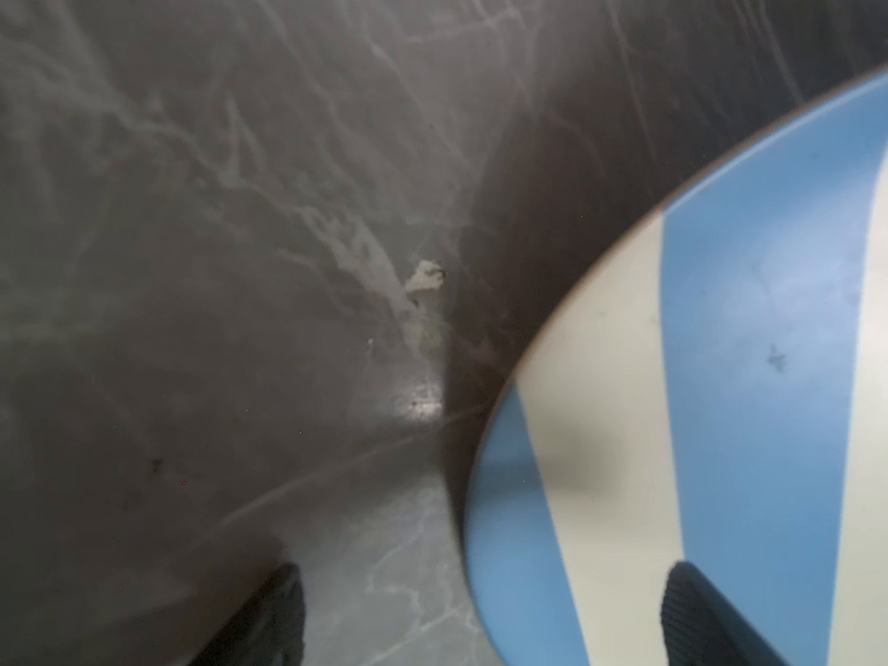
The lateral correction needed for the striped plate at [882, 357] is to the right.
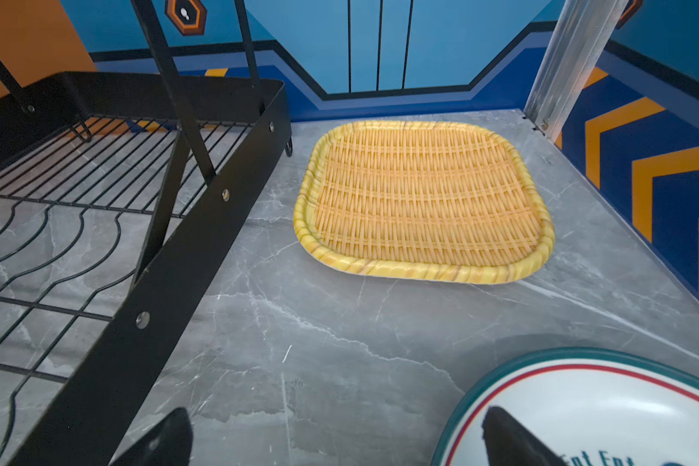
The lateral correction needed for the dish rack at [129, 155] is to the left.
